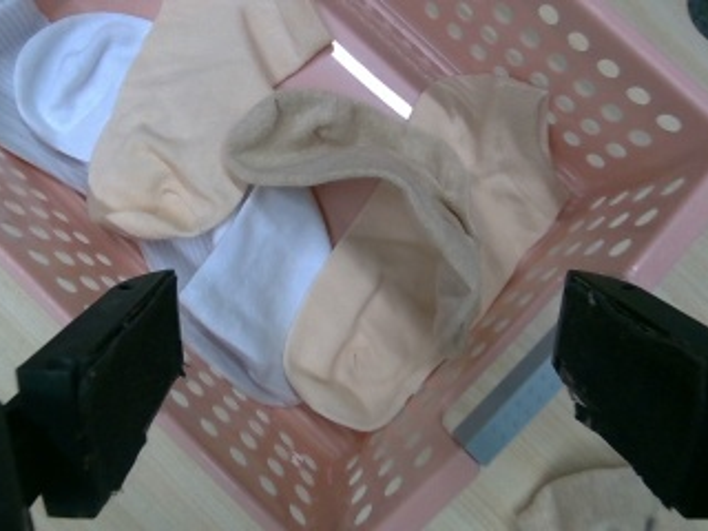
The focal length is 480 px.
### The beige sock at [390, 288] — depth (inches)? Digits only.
9

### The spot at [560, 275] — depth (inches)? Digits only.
8

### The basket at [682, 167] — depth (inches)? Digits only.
7

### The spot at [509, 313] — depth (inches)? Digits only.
8

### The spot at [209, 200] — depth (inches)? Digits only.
8

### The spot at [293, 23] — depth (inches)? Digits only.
10

